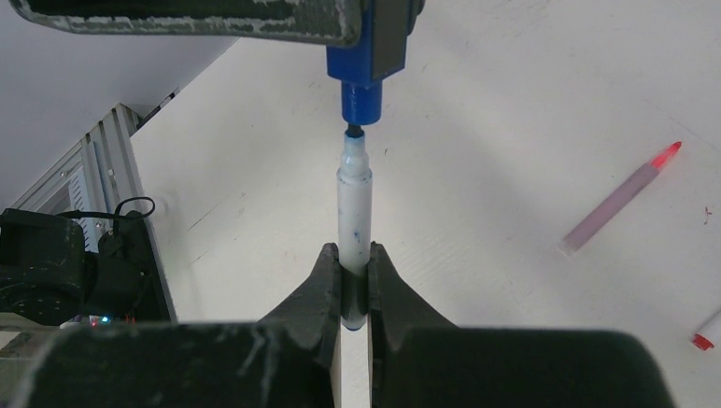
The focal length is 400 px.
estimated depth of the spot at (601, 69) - 31 centimeters
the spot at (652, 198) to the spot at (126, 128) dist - 62 centimeters
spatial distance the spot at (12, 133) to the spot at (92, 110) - 11 centimeters
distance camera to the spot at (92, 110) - 60 centimeters
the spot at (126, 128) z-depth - 57 centimeters
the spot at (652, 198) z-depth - 27 centimeters
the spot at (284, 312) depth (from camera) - 8 centimeters
